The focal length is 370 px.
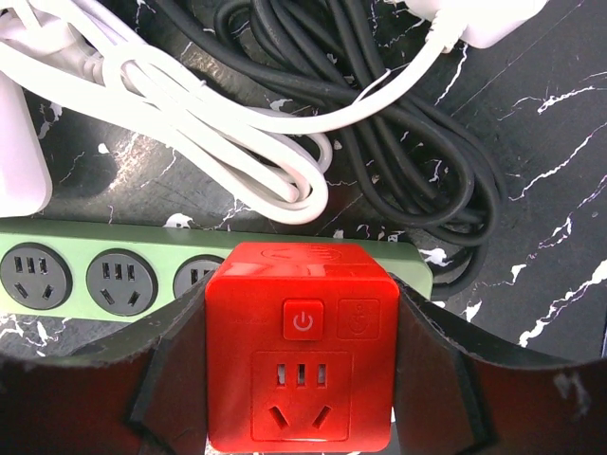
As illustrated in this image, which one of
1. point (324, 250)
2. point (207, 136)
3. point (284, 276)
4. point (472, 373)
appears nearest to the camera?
point (472, 373)

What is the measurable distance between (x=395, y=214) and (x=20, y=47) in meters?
0.178

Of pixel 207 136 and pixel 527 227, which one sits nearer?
pixel 207 136

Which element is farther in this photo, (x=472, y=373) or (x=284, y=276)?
(x=284, y=276)

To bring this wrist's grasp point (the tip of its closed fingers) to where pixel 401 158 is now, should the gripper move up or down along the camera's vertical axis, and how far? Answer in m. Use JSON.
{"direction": "up", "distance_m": 0.053}

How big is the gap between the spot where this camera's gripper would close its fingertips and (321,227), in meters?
0.062

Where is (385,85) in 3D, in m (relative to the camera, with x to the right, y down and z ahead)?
(0.032, -0.060, 0.153)

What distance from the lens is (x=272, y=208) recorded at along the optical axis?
17.9 cm

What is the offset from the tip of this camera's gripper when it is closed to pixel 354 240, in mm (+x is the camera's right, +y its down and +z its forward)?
(28, -15, 57)

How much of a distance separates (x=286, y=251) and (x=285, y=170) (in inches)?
2.09

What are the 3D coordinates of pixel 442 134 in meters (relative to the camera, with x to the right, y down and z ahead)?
(0.058, -0.042, 0.158)

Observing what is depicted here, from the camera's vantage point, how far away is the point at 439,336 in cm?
8.1

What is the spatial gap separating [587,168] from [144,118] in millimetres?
221

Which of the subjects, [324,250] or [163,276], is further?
[163,276]

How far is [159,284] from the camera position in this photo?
0.617 feet

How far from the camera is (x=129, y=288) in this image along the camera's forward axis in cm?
18.7

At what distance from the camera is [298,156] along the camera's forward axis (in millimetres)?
164

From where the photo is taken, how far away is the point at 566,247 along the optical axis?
0.204 meters

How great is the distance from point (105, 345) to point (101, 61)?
0.483 feet

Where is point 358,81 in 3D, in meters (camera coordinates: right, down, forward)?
(0.023, -0.065, 0.161)

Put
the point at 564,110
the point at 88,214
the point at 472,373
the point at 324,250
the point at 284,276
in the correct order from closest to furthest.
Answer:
1. the point at 472,373
2. the point at 284,276
3. the point at 324,250
4. the point at 564,110
5. the point at 88,214

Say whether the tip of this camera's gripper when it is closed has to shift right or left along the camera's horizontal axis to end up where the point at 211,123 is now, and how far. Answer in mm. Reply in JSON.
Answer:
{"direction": "left", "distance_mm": 40}

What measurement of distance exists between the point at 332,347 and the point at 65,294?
0.172 metres

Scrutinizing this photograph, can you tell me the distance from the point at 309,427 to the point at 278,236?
0.377 feet

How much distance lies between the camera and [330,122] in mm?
153

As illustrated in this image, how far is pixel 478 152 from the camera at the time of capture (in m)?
0.178

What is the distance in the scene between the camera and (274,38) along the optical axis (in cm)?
15.2
